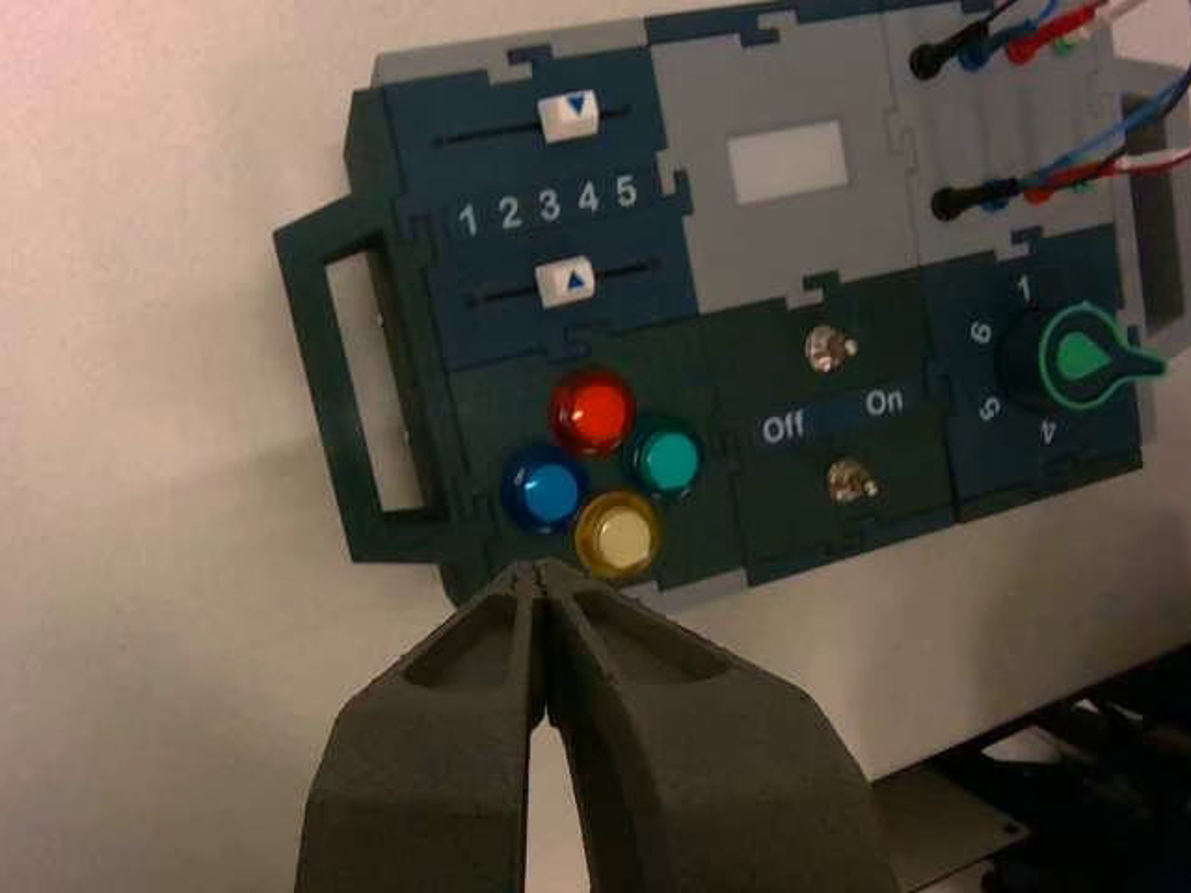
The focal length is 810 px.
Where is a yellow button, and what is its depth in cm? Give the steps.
Position in the image: (616, 538)
Endpoints: (574, 534), (661, 534)
Apparent size = 661 − 574 = 87 px
Real size ≈ 3.3 cm
Distance from the camera = focal length × real size / apparent size = 810 × 3.3 / 87 = 30.7 cm
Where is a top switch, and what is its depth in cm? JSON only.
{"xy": [827, 346], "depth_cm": 31.2}
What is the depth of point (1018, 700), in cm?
45.3
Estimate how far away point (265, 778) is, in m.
0.368
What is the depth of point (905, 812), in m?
0.586
